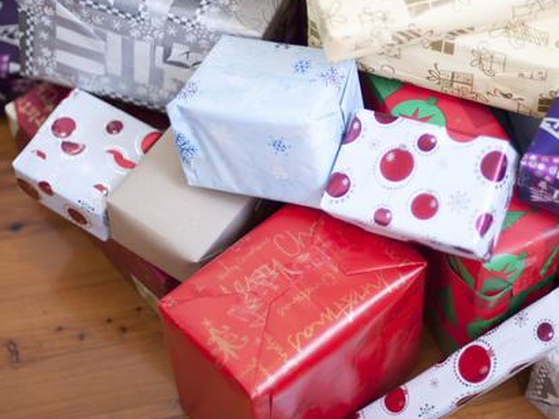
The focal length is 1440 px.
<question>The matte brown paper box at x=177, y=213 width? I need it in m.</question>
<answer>0.12</answer>
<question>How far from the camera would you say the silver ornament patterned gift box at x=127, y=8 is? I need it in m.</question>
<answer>1.34</answer>
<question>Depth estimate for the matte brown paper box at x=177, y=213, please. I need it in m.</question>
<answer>1.27</answer>
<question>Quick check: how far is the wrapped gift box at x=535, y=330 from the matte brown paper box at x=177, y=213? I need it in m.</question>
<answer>0.33</answer>
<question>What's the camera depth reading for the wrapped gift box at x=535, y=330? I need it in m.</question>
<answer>1.23</answer>
